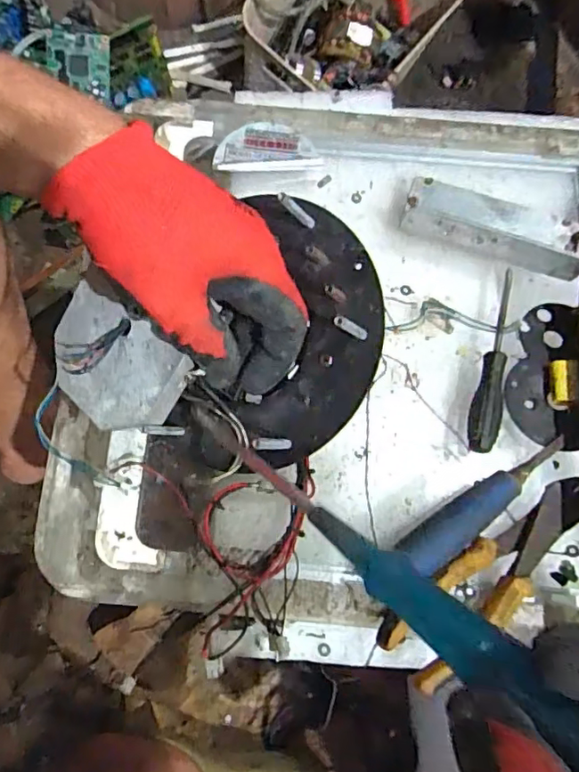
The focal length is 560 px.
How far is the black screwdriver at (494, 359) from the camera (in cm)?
39.7
